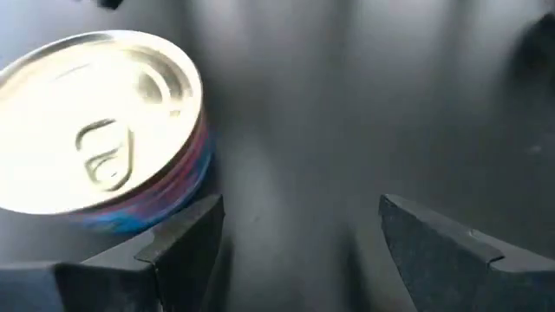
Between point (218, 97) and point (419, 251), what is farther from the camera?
point (218, 97)

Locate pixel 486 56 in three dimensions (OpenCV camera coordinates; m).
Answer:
(0.146, -0.072, 0.196)

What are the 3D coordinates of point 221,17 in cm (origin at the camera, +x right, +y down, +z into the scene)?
(-4.1, -10.1, 20.1)

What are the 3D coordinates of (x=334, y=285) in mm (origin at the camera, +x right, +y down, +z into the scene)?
(23, 54, 119)

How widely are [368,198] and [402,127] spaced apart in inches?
2.04

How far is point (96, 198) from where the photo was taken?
86 millimetres

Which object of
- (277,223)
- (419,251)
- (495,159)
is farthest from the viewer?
(495,159)

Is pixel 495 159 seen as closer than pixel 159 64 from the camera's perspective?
No

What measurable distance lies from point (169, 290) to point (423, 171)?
134 millimetres

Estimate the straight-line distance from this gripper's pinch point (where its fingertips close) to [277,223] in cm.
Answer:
2.6

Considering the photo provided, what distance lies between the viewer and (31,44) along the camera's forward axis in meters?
0.18

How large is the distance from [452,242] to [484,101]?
0.15m

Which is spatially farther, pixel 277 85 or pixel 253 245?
pixel 277 85

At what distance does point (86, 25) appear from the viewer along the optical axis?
18.9 cm

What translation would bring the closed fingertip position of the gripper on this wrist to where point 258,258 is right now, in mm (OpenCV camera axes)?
(-19, 25, 13)

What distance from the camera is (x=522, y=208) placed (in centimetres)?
14.1

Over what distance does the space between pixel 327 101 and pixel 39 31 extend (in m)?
0.20

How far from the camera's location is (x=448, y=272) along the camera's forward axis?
2.76 inches

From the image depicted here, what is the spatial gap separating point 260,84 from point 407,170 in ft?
0.32

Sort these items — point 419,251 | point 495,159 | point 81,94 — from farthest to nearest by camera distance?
point 495,159 > point 81,94 > point 419,251

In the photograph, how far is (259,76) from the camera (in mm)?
175

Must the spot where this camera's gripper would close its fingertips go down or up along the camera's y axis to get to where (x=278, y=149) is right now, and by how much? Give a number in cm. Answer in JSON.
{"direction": "up", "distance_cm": 2.4}

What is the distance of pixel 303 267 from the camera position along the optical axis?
0.400 feet

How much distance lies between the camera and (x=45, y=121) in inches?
3.87

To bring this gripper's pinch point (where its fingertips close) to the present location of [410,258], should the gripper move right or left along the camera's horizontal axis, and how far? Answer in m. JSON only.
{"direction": "right", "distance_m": 0.030}

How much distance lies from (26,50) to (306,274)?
21.5cm

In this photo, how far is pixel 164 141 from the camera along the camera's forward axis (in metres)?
0.10
